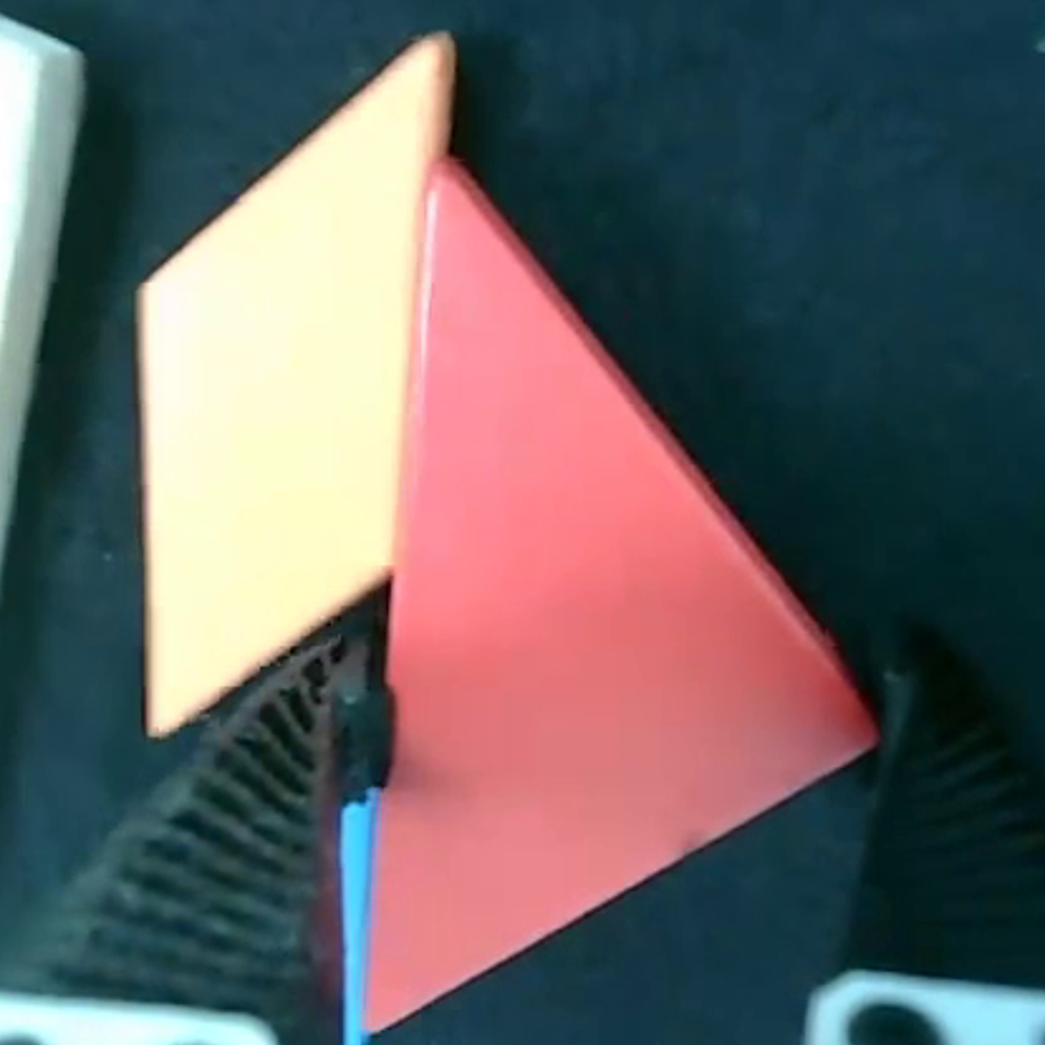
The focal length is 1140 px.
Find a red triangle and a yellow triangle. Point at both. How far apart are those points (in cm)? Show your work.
Red triangle: pixel (614, 682), depth ≈ 11.6 cm
Yellow triangle: pixel (276, 321), depth ≈ 11.0 cm
Gap across the image ≈ 4.8 cm
Depth gap = 11.6 - 11.0 = 0.6 cm
Distance = √(gap across the image² + depth gap²) = √(4.8² + 0.6²) = 4.8 cm
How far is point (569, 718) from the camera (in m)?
0.118
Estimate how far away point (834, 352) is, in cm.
11.5
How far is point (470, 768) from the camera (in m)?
0.121
